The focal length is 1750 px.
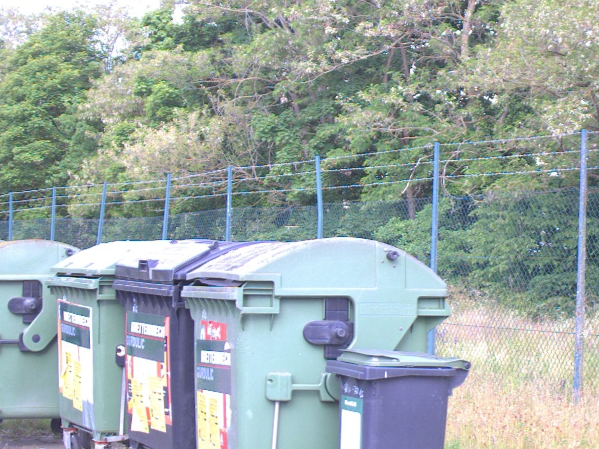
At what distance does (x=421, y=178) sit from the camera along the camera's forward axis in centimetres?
4616

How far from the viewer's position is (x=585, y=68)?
108ft

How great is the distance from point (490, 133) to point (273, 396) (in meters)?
39.4

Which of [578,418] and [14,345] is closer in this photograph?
[14,345]

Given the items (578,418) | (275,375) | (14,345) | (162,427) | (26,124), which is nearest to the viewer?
(275,375)

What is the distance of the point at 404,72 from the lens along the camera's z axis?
49.7 metres

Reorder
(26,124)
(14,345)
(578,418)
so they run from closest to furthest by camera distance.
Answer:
(14,345)
(578,418)
(26,124)

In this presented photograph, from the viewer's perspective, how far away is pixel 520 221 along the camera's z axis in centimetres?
4008

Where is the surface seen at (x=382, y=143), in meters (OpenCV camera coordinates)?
(2.23, -2.16, 47.30)

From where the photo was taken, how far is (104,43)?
7492 centimetres

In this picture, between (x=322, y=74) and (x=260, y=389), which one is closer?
(x=260, y=389)

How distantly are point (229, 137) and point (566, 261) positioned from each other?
15695 mm

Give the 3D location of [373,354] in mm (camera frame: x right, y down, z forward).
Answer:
(338, 591, 8021)

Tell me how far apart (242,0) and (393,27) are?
7.81 metres

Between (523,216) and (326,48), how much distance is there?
6959 mm

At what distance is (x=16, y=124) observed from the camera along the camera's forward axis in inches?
2910

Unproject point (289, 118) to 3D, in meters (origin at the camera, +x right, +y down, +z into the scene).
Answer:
(-0.29, -2.98, 49.52)

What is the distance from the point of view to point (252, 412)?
7.99 meters

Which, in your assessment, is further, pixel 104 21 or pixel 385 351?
pixel 104 21

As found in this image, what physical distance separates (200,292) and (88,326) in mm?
2015

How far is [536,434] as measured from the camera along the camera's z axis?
1183cm

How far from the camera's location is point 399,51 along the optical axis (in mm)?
45037

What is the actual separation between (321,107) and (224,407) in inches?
1634
